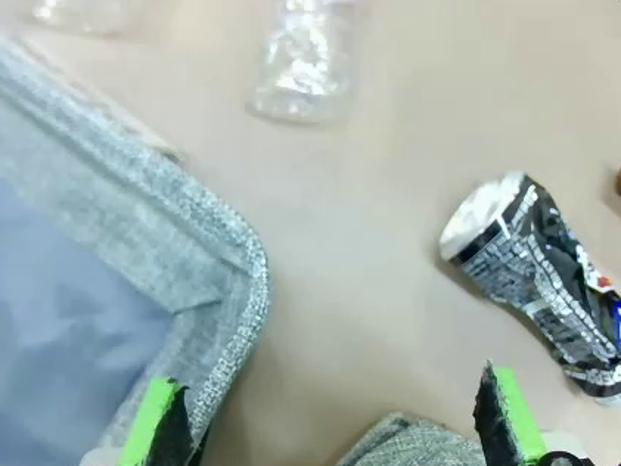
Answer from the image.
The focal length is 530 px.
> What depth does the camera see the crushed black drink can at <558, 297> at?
I'd estimate 23.2 cm.
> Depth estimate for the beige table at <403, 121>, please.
It's roughly 28.3 cm from the lens.
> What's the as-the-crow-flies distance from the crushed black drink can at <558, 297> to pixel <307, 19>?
roughly 19.6 cm
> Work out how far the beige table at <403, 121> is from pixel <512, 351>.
Around 13.8 cm.
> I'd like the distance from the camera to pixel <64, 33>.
26.5 cm or so.
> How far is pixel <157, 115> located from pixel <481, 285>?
Approximately 18.5 cm.
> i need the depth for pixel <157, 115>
I'd estimate 26.6 cm.
